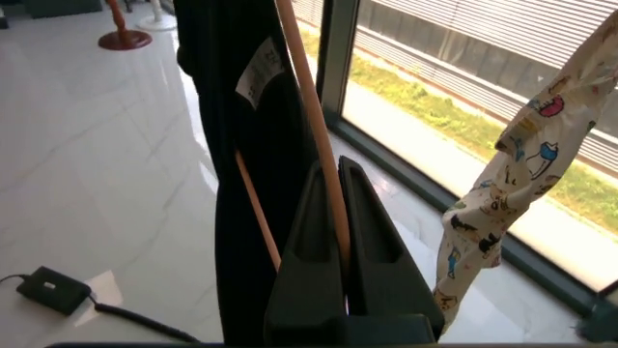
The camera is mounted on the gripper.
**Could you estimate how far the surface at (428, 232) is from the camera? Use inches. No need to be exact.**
Approximately 40 in.

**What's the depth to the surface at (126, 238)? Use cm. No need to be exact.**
Approximately 108 cm.

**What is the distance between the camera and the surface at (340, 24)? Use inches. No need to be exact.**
Approximately 43 in.

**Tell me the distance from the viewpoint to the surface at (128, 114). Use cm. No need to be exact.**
Approximately 151 cm.

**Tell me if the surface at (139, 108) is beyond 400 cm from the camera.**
No.

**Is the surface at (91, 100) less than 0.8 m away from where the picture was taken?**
No.

